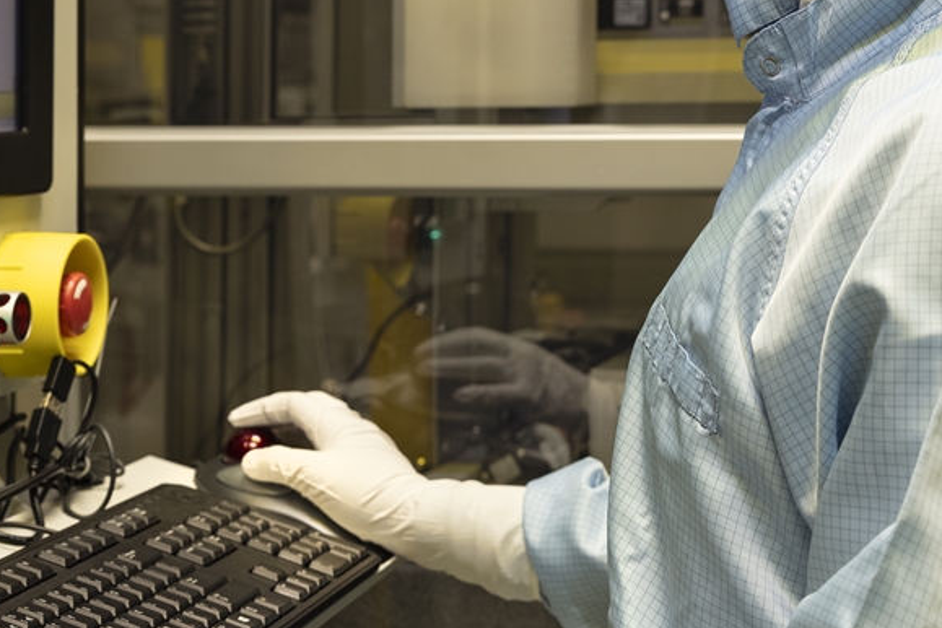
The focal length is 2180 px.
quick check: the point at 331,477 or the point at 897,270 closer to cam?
The point at 897,270.
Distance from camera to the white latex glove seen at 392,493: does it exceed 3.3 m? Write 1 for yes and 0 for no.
0
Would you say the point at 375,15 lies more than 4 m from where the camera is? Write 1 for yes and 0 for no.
0
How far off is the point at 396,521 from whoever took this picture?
1.51 m.
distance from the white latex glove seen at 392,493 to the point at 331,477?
0.04 m.
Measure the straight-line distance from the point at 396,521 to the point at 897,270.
0.56 m.
